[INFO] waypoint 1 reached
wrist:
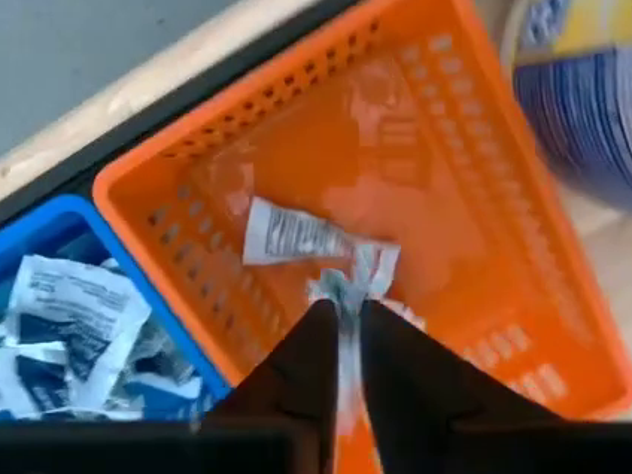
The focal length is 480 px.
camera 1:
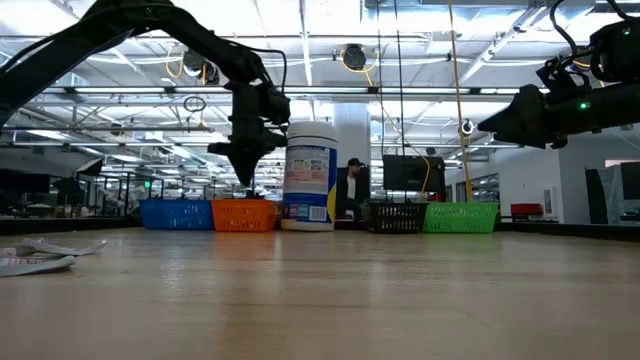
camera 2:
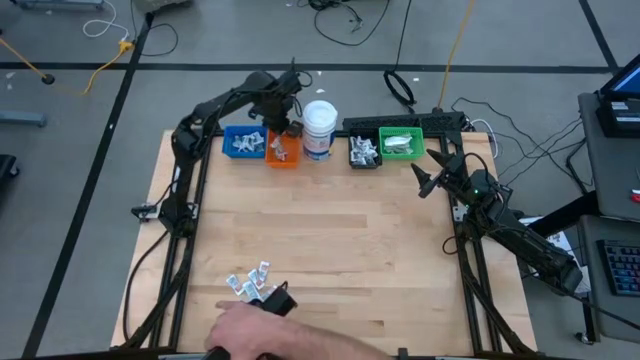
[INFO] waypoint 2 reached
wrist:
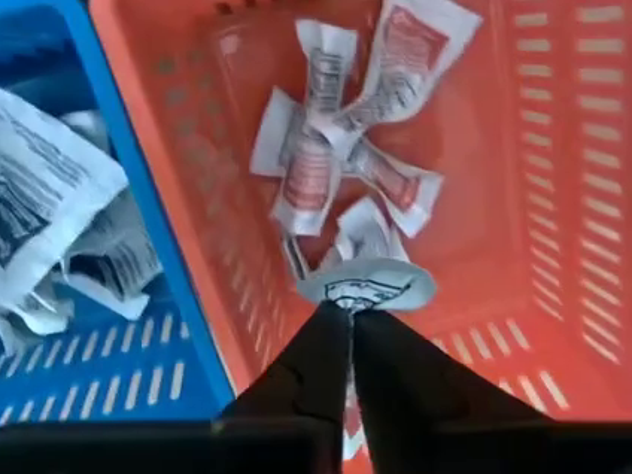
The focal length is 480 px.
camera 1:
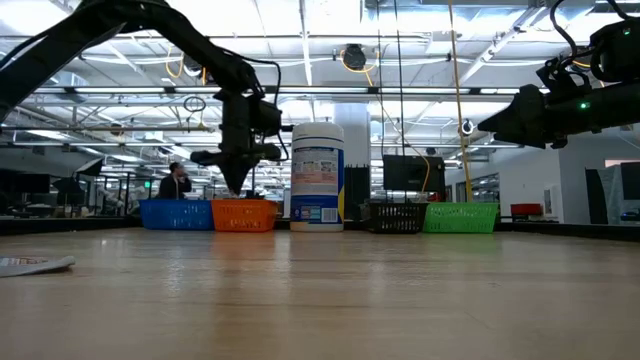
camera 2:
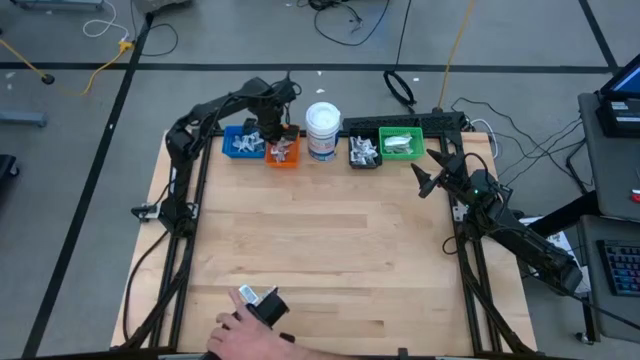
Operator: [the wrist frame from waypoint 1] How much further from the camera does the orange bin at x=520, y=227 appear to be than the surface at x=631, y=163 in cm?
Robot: My estimate is 3.7 cm.
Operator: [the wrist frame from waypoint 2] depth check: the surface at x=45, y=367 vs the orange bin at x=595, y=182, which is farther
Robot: The surface at x=45, y=367 lies farther out.
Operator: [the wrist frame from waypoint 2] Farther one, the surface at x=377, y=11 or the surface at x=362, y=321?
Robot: My answer is the surface at x=377, y=11.
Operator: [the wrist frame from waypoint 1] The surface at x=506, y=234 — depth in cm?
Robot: It's roughly 18.1 cm from the lens.
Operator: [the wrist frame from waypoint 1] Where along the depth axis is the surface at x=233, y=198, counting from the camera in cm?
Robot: Looks like 18.4 cm.
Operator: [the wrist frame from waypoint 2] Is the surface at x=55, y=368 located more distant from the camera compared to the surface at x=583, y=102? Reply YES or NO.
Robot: YES
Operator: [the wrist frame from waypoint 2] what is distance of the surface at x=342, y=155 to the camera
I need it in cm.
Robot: About 14.5 cm.
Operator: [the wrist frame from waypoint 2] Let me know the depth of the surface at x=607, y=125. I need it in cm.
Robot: It's roughly 12.1 cm from the lens.
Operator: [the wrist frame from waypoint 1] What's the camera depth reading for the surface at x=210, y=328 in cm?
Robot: Its depth is about 14.7 cm.
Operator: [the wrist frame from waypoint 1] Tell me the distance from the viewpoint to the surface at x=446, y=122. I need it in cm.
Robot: 17.0 cm or so.
